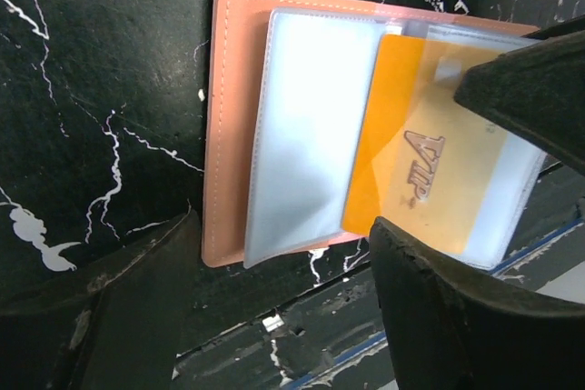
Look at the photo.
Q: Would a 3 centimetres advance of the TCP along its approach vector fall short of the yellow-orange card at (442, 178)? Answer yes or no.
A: No
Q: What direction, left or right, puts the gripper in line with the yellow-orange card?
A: Right
